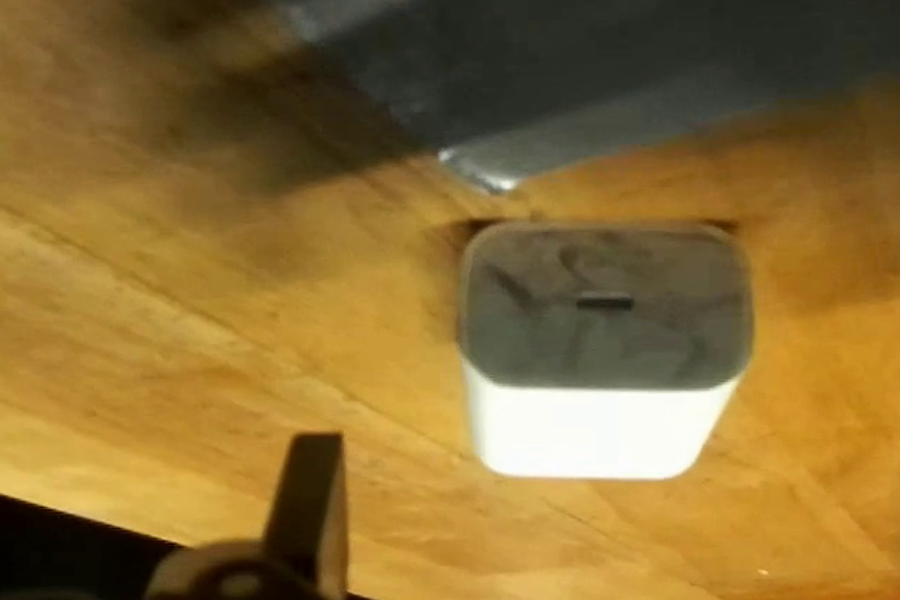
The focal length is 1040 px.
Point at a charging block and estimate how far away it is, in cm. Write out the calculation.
Location: (606, 353)
Opposite edges: (460, 351), (752, 351)
Size in the image = 752 - 460 = 292 px
True size ≈ 4.1 cm
Depth = focal length * true size / size in the image = 1040 * 4.1 / 292 = 14.6 cm
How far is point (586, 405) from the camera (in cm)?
14.8
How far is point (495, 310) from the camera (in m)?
0.149
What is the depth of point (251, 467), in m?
0.279
